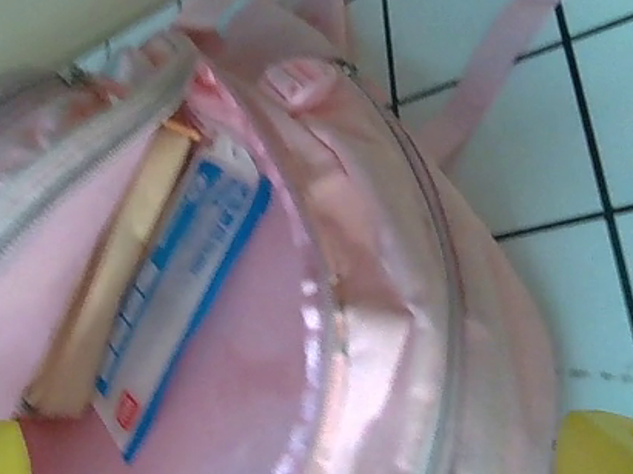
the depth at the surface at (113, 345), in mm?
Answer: 361 mm
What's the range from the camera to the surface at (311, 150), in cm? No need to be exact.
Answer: 27 cm
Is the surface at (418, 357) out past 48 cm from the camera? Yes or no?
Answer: No
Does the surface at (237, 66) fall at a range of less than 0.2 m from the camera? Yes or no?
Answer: No
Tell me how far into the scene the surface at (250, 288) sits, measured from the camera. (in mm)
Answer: 304 mm
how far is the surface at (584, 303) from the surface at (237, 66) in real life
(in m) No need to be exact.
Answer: 0.22 m
